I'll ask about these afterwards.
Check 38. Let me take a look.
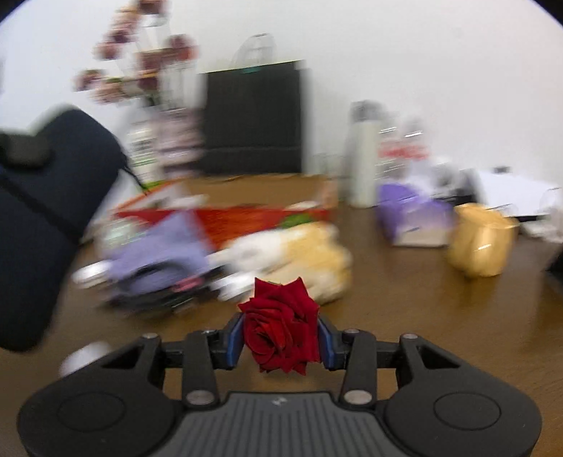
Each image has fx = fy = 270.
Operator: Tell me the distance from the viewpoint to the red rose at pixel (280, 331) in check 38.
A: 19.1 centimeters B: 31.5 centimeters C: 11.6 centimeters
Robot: C
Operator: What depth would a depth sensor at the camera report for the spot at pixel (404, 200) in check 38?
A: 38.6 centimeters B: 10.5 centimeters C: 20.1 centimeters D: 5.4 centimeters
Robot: A
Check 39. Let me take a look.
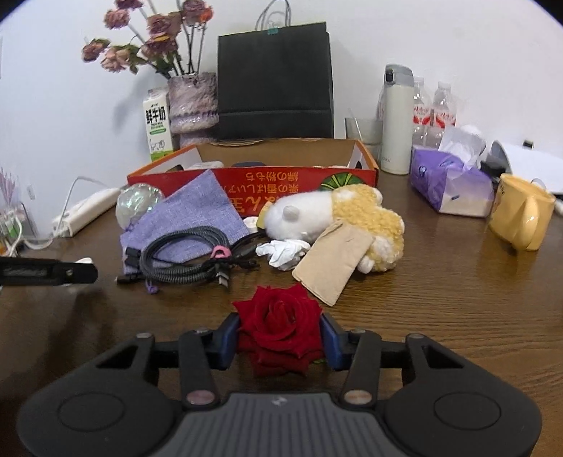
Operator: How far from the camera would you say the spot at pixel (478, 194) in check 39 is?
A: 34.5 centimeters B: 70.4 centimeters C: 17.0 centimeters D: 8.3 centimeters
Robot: A
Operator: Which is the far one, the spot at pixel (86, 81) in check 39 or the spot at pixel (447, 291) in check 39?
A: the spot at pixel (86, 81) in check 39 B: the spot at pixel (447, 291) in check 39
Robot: A
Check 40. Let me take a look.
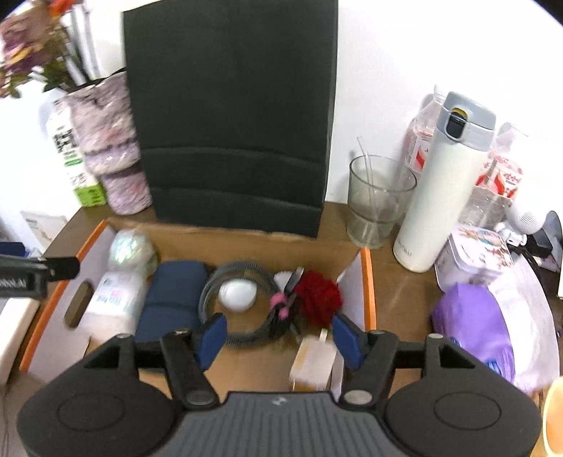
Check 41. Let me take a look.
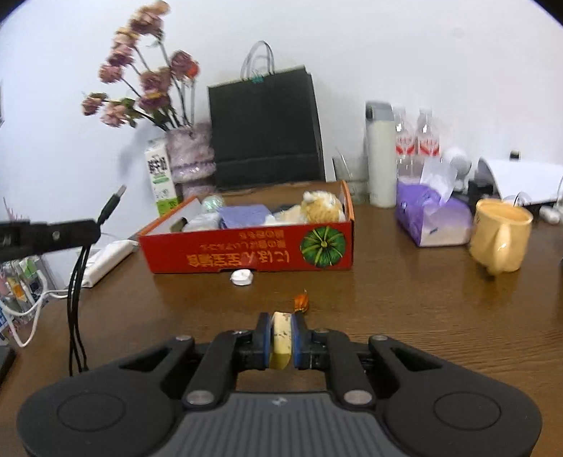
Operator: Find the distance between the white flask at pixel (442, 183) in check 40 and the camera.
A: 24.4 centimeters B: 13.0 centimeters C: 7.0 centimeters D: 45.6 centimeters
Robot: A
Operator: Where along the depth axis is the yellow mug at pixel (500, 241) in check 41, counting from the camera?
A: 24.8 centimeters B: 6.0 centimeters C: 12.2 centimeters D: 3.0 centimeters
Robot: A
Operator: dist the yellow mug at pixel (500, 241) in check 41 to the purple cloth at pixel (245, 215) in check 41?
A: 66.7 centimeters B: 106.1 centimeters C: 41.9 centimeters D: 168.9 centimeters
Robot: C
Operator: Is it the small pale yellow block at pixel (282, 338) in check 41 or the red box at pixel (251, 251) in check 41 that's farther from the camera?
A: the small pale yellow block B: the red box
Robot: B
